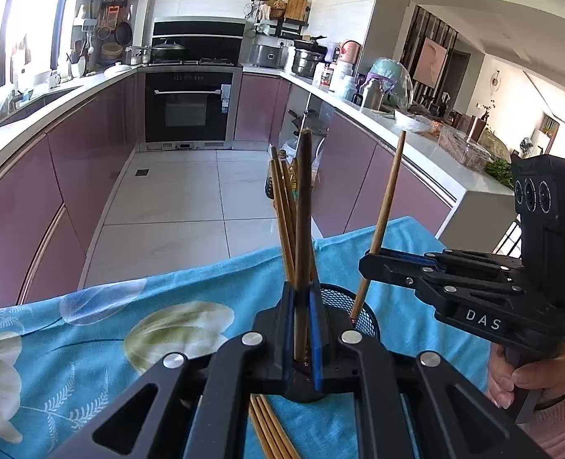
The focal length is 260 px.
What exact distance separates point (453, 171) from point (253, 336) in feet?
2.554

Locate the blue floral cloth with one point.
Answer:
(90, 353)

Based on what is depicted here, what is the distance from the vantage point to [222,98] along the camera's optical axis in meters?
1.942

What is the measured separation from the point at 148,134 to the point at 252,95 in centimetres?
99.3

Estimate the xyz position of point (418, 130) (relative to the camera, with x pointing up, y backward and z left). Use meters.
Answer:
(0.405, -0.880, -0.551)

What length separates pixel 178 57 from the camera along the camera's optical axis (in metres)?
1.748

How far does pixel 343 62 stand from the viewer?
139.9 centimetres

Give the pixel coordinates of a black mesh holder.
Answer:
(364,316)

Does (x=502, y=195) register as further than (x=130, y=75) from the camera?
No

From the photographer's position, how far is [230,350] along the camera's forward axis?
76mm

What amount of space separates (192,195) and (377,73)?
1453 millimetres

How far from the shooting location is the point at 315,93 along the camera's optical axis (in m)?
1.332

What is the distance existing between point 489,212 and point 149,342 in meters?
0.946

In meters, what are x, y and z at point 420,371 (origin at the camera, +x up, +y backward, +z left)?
(-0.044, -0.060, -0.041)

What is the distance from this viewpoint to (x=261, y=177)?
2.007 m

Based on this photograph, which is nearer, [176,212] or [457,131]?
[457,131]

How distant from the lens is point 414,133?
0.893m

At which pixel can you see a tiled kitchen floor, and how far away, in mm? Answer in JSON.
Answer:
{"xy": [181, 204], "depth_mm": 1582}

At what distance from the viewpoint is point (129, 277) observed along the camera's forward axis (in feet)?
3.570
